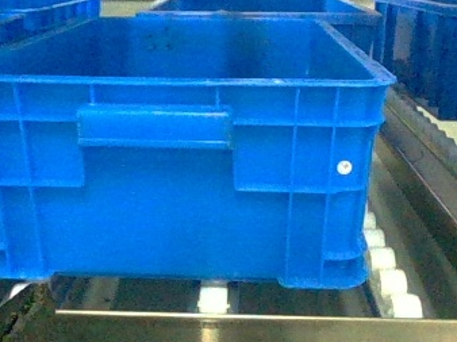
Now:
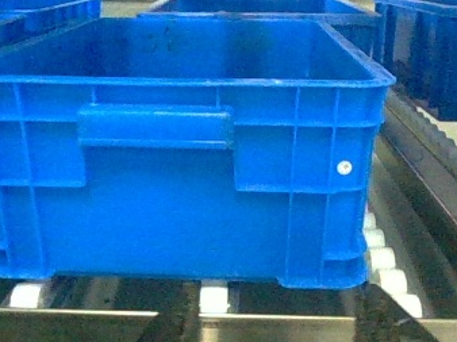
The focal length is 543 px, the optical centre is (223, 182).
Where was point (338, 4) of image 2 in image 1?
[339, 3]
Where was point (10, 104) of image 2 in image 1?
[8, 104]
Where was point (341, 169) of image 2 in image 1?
[341, 169]
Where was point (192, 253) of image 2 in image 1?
[192, 253]
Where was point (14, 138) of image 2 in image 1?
[13, 138]
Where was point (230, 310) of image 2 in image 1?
[230, 310]
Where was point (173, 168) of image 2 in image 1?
[173, 168]
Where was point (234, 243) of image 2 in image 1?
[234, 244]
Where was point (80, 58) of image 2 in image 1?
[79, 58]
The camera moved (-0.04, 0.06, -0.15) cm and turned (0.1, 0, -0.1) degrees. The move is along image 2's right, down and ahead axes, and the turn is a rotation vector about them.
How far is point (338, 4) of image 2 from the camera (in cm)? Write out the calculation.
Match in image 1: (339, 3)
Lens distortion: small
With the camera's turn undone = (339, 3) rotated by (-0.1, 0, 0.1) degrees = (339, 4)
Shift in x = 339 - 338 = 1 px, too small to triangulate
Estimated depth: about 105.6 cm
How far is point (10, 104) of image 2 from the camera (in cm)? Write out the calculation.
Match in image 1: (8, 104)
Lens distortion: small
With the camera's turn undone = (8, 104) rotated by (-0.1, 0, 0.1) degrees = (8, 105)
Shift in x = 8 - 10 = -2 px, too small to triangulate
Estimated depth: about 37.1 cm
